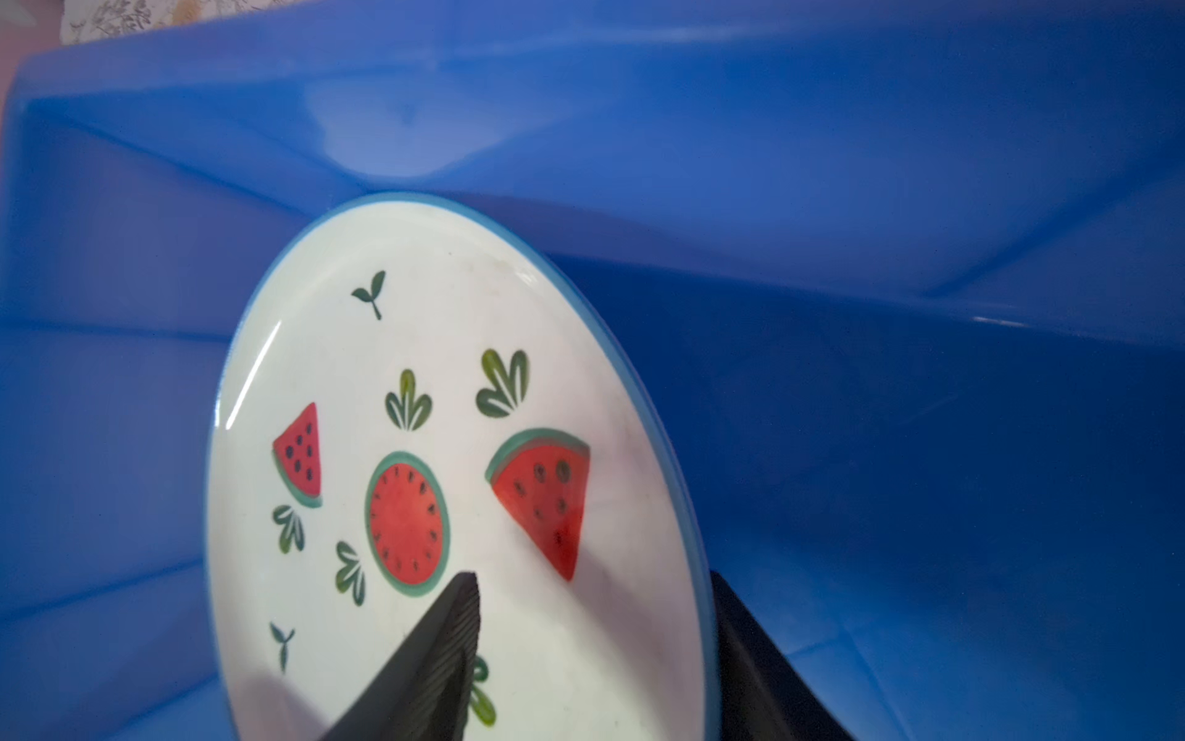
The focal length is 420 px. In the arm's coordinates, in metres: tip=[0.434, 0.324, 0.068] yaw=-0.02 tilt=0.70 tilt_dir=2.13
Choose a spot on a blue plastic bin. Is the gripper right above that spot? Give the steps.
Blue plastic bin: pixel (890, 467)
Where the gripper would land: (587, 592)
Gap right in the picture ≈ 0.070 m
Gap up in the picture ≈ 0.025 m
Picture right, in the arm's axes = (cos(yaw), sin(yaw)) = (cos(-0.02), sin(-0.02)) = (1.000, -0.020)
Picture up, in the arm's axes = (-sin(yaw), cos(yaw)) = (0.020, 1.000)
Move = gap right × picture right + gap up × picture up = 0.070 × (1.000, -0.020) + 0.025 × (0.020, 1.000) = (0.071, 0.024) m
Target = tip + move = (0.434, 0.324) + (0.071, 0.024) = (0.505, 0.348) m
Distance to move = √(0.071² + 0.024²) = 0.075 m
Lined up (within 0.02 m)? 0.075 ≥ 0.02, so no
